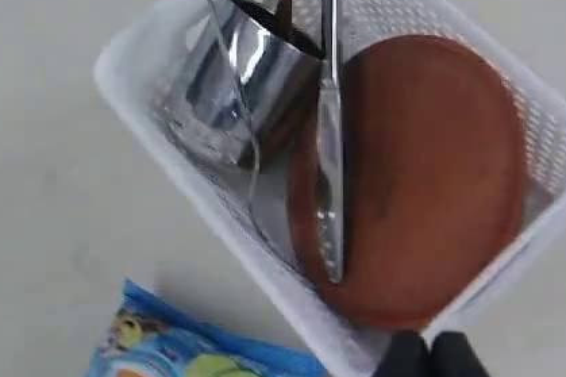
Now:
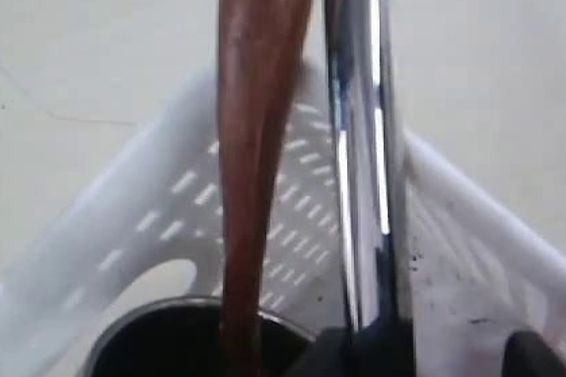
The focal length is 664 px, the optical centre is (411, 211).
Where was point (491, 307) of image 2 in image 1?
hidden
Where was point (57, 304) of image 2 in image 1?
out of view
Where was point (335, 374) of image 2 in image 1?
on the gripper
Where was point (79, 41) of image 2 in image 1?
out of view
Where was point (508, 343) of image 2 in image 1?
on the gripper
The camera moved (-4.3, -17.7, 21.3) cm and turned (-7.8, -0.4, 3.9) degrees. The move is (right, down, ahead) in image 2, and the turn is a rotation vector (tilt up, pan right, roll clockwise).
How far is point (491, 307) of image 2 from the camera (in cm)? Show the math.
Same point in image 1: hidden, so can't triangulate
Depth by eye ≈ 17.6 cm
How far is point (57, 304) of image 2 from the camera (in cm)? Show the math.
Same point in image 1: out of view, so can't triangulate
Depth by eye ≈ 11.4 cm
